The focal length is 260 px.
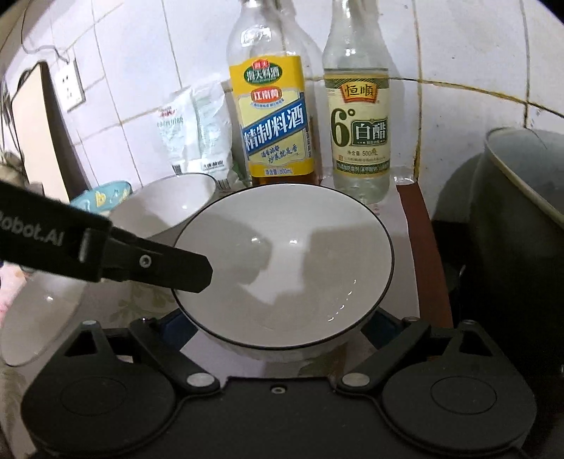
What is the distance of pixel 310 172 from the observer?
27.6 cm

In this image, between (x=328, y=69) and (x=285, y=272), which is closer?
(x=285, y=272)

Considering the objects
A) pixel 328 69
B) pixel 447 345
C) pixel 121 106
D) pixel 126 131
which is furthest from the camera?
pixel 126 131

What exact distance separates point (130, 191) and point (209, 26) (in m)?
0.237

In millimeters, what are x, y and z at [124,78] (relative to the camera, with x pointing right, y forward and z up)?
(-242, 300, 261)

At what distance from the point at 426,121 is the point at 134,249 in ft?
1.014

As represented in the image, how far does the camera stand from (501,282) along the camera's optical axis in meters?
0.118

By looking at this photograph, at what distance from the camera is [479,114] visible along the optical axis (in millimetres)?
210

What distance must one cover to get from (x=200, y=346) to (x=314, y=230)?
0.363ft

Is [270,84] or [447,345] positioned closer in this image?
[447,345]

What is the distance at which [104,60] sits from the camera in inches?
10.97

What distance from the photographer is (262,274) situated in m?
0.161

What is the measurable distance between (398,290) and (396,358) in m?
0.126

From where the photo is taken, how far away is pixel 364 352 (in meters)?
0.146

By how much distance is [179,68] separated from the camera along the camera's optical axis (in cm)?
27.8

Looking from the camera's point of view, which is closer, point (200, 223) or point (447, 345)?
point (447, 345)

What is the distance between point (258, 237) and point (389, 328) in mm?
104

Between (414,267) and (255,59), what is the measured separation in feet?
0.766

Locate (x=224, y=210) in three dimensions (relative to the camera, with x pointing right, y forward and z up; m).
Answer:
(-0.034, 0.162, 0.021)

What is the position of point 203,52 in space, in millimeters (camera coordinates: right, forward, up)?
(-95, 258, 245)

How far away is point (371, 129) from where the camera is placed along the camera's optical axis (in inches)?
8.60

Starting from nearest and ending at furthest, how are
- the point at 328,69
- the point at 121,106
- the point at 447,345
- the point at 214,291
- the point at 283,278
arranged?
the point at 447,345
the point at 214,291
the point at 283,278
the point at 328,69
the point at 121,106

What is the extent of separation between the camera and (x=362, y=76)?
190 millimetres
